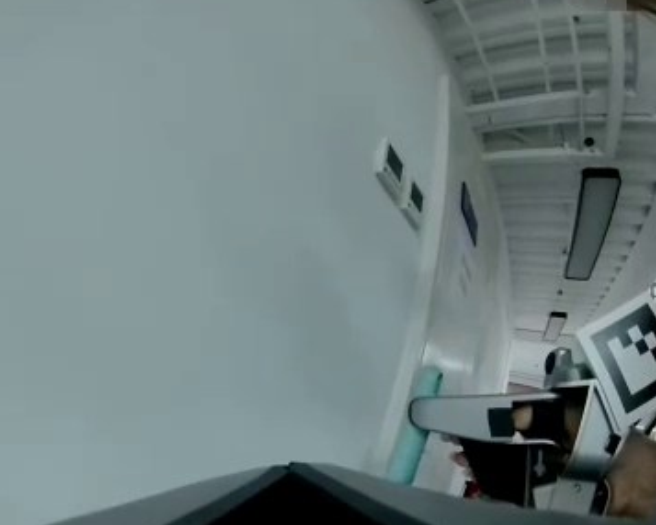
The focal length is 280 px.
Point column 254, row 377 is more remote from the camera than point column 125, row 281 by 0.092 meters.
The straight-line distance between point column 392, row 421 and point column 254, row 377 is 0.405 meters.
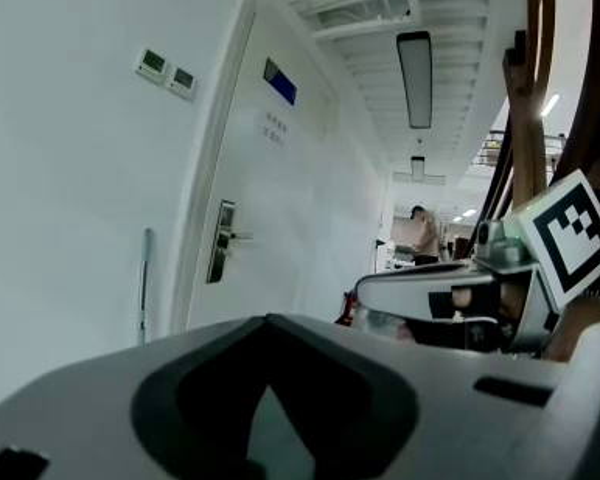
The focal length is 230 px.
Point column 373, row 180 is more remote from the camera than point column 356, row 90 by 1.153 meters.
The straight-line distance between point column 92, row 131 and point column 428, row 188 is 5.570 meters.
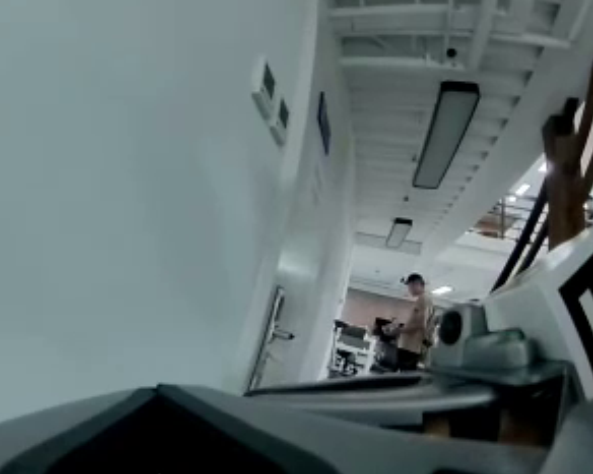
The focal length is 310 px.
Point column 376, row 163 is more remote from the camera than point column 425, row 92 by 1.137 meters.
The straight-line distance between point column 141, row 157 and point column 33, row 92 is 0.132 meters.
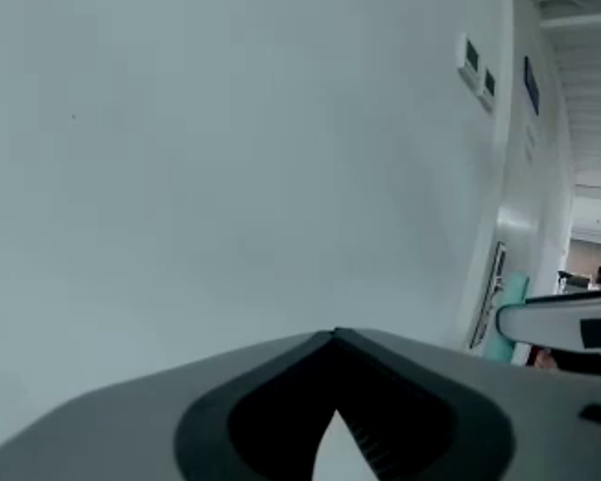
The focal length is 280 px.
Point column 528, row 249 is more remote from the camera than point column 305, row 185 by 0.756 meters.
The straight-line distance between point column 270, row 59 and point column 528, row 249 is 1.360 meters.
